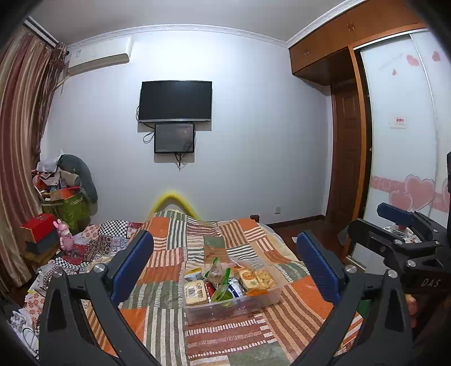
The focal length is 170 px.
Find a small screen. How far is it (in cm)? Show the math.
Location: (174, 138)
Opposite edges: (174, 123), (174, 153)
Span in the image = 153 - 123 = 30 px
True span ≈ 28.7 cm
Distance = focal length × true span / span in the image = 170 × 28.7 / 30 = 162.6 cm
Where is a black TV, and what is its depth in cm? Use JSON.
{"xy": [175, 101], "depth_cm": 151.5}
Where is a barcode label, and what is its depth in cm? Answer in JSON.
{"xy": [192, 291], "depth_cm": 35.7}
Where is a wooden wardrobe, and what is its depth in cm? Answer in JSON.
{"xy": [347, 169], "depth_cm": 185.3}
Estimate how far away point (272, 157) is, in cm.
196.4
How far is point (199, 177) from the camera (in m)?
1.785
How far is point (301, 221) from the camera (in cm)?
225.0
